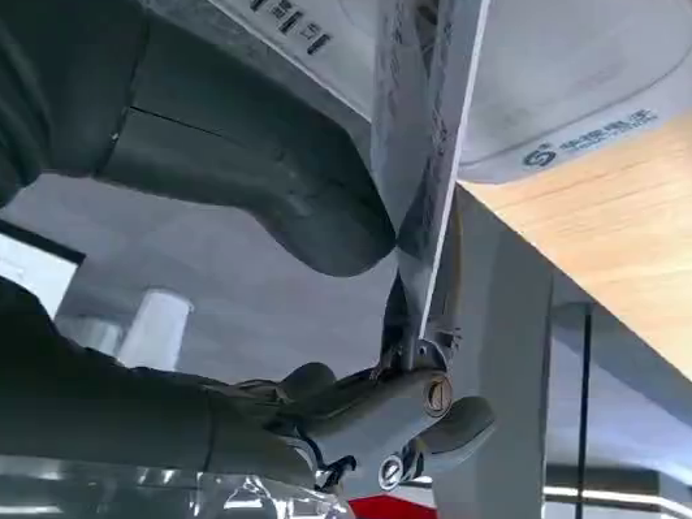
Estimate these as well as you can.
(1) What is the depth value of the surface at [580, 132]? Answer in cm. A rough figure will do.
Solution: roughly 14 cm
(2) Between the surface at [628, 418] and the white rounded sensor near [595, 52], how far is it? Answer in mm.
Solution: roughly 3562 mm
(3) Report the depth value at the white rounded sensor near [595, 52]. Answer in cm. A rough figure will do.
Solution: roughly 12 cm
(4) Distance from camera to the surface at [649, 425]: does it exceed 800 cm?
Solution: no
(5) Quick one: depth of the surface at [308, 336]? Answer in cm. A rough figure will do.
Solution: roughly 293 cm
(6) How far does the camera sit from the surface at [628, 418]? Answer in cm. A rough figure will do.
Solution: roughly 315 cm
